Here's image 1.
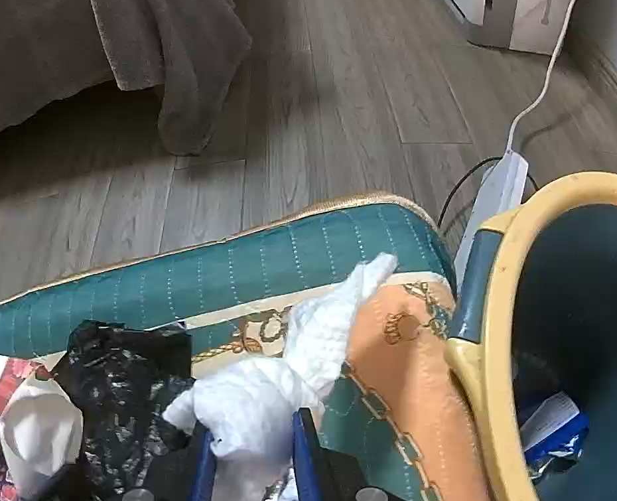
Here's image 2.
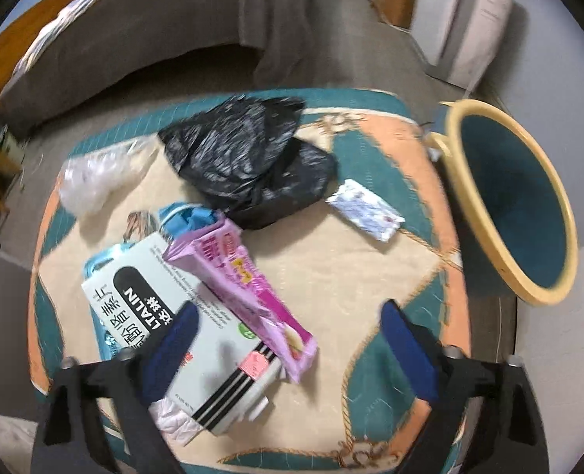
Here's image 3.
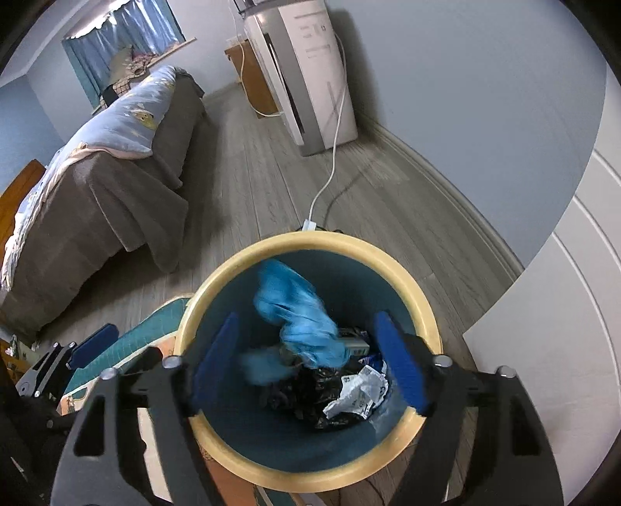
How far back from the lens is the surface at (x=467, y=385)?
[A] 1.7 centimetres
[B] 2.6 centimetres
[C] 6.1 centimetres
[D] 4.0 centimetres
[C]

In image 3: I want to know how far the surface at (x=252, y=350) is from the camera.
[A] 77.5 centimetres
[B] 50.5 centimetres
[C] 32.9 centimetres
[C]

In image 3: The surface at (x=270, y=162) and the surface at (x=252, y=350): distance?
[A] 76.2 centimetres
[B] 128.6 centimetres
[A]

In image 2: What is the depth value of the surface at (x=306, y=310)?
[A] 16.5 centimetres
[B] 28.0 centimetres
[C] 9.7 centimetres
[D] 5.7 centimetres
[A]

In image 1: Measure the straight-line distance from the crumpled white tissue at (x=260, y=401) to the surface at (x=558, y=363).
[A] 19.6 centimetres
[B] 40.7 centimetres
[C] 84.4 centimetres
[B]

